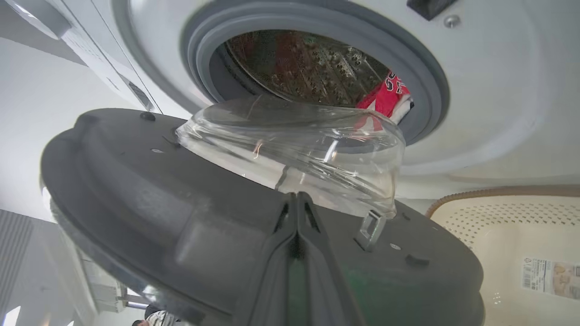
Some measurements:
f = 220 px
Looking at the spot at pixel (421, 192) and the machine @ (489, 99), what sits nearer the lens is the machine @ (489, 99).
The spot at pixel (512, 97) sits 15.6 centimeters from the camera.
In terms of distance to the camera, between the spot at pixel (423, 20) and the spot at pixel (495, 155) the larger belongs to the spot at pixel (495, 155).
